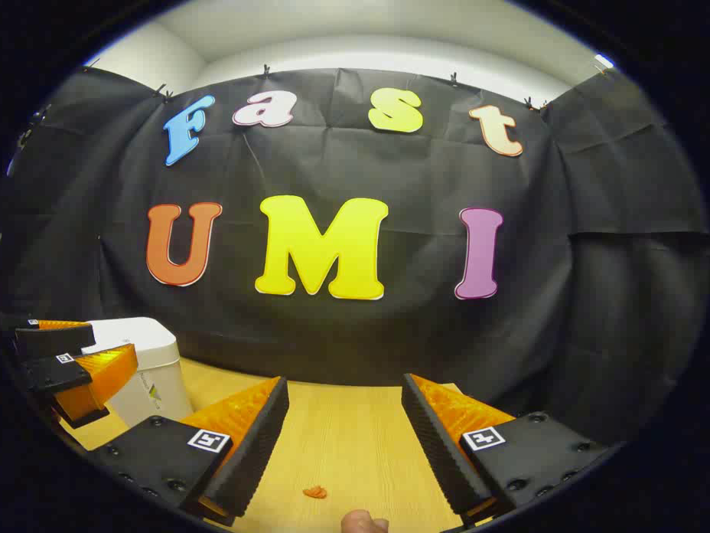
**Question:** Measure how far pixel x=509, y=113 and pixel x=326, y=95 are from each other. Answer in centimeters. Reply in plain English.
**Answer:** The estimated distance from pixel x=326, y=95 to pixel x=509, y=113 is 73.3 cm.

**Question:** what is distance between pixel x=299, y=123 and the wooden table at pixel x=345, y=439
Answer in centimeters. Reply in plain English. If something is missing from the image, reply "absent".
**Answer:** Pixel x=299, y=123 and the wooden table at pixel x=345, y=439 are 106.8 cm apart.

